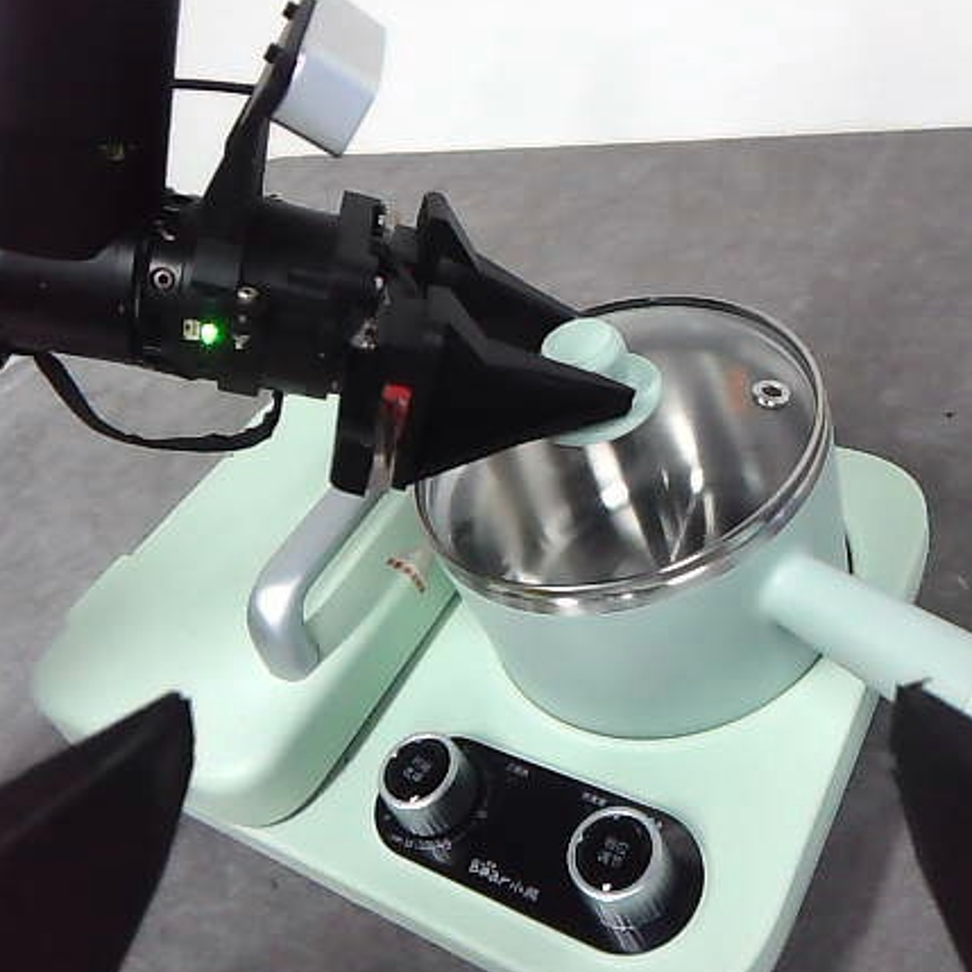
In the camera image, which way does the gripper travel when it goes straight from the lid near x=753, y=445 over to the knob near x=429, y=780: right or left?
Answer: left
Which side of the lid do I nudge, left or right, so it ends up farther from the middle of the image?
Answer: left
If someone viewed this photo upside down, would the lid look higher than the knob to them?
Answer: no
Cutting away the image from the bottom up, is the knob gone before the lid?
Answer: yes
